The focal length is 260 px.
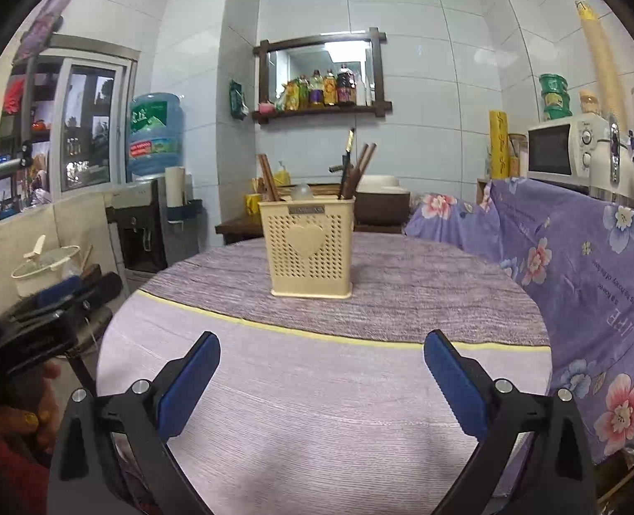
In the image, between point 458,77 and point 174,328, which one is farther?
point 458,77

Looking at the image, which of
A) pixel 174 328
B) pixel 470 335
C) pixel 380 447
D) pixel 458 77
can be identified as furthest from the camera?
pixel 458 77

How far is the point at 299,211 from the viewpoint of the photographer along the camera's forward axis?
36.5 cm

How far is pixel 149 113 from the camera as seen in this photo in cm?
80.2

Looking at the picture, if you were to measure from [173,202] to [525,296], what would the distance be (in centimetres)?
117.3

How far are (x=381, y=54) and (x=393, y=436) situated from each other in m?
1.61

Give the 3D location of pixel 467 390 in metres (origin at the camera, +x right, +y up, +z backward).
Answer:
(0.050, -0.044, -0.065)

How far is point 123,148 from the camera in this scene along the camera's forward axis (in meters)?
0.96

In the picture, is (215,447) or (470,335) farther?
(470,335)

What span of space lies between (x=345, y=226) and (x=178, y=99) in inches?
45.64

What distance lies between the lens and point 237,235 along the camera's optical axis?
111.0 centimetres

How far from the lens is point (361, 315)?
0.35m

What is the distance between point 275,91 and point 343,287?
1.40 metres

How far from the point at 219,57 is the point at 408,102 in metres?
1.02

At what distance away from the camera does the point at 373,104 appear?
114.4 cm

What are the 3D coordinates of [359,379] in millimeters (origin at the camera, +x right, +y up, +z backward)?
(42, -123, -233)

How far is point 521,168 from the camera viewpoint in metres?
0.84

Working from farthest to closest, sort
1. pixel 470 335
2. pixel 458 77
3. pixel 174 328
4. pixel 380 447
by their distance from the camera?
pixel 458 77 → pixel 174 328 → pixel 470 335 → pixel 380 447

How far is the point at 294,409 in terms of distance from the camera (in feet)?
0.66

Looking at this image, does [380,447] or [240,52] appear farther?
[240,52]

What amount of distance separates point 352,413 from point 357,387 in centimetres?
3.3

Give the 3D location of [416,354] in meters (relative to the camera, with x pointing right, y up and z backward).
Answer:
(0.113, -0.110, -0.261)

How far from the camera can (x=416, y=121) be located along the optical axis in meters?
1.17
